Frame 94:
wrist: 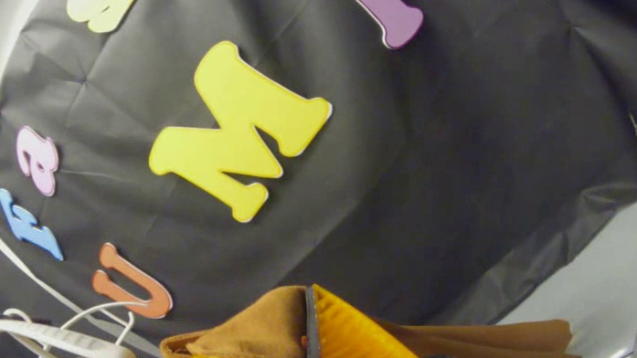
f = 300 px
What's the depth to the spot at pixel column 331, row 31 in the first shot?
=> 56.0cm
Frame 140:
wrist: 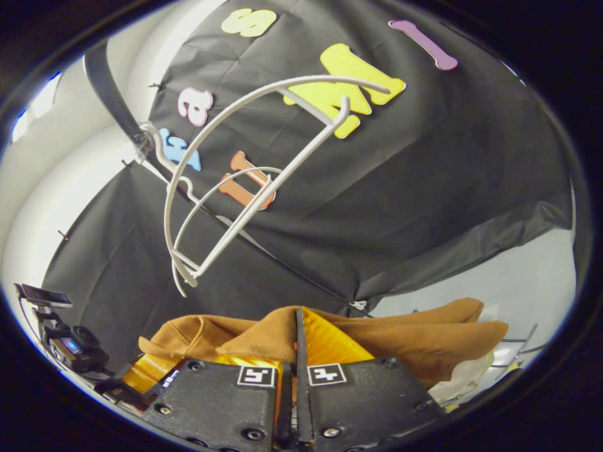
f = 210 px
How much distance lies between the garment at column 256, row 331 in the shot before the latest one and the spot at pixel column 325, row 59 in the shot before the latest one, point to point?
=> 59.7cm
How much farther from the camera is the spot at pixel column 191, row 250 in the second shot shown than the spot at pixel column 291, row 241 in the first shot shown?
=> 23.1cm
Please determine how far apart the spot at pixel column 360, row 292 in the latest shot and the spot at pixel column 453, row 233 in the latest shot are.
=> 90.0cm
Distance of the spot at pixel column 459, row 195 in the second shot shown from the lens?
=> 67.4cm
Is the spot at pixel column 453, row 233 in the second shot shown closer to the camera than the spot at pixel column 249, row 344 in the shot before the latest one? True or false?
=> false
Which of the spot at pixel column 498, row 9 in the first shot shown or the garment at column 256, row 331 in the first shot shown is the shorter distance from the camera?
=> the garment at column 256, row 331 in the first shot shown
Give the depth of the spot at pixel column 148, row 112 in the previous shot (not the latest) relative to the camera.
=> 56.4cm
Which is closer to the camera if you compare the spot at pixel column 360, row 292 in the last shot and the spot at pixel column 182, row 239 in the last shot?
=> the spot at pixel column 182, row 239 in the last shot
